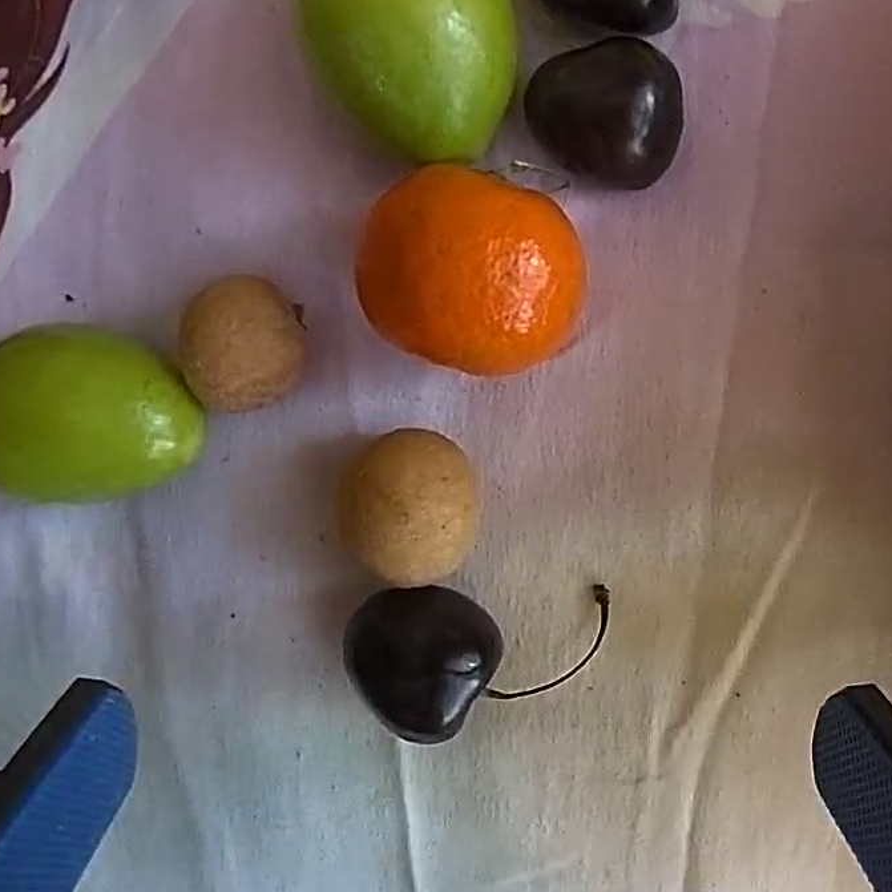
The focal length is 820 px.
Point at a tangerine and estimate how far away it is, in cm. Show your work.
Location: (471, 269)
Edge pixels: (362, 238), (581, 304)
Apparent span = sqrt((581 - 362)^2 + (304 - 238)^2) = 229 px
Real span ≈ 3.6 cm
Distance from the camera = focal length * real span / apparent span = 820 * 3.6 / 229 = 12.9 cm
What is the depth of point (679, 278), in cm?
14.3
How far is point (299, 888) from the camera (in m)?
0.155
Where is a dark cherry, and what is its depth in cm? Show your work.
Location: (420, 652)
Edge pixels: (352, 616), (479, 696)
Apparent span = sqrt((479 - 352)^2 + (696 - 616)^2) = 150 px
Real span ≈ 2.6 cm
Distance from the camera = focal length * real span / apparent span = 820 * 2.6 / 150 = 14.2 cm
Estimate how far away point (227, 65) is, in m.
0.155
